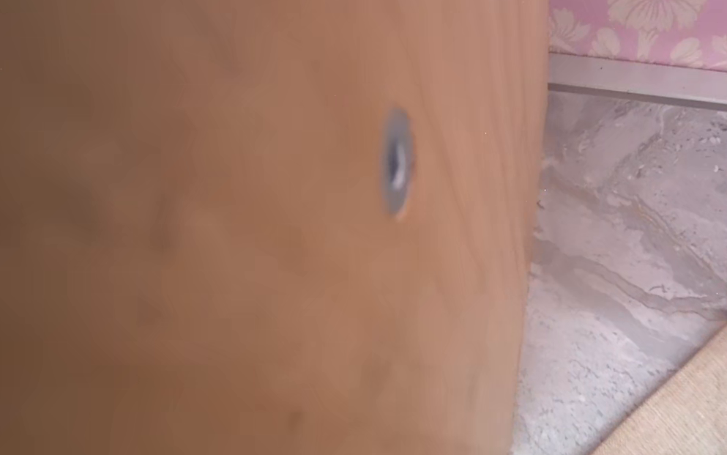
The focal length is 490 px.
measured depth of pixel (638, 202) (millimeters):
245
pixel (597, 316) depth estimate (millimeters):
229
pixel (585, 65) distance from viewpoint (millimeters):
293
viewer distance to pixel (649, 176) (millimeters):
249
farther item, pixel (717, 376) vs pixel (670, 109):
pixel (670, 109)
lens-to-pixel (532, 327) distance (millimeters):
240
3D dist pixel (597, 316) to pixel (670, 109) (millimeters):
124
